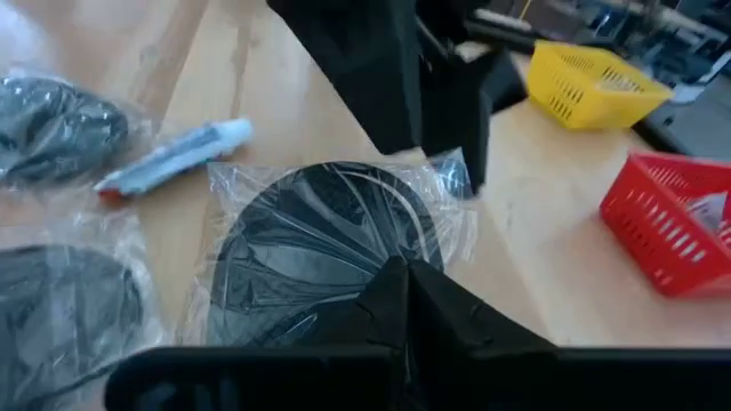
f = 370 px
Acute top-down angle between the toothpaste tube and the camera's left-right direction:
54 degrees
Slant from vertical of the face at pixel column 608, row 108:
6 degrees
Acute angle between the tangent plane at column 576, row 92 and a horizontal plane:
79 degrees
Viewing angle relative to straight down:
47 degrees
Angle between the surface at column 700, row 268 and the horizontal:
79 degrees
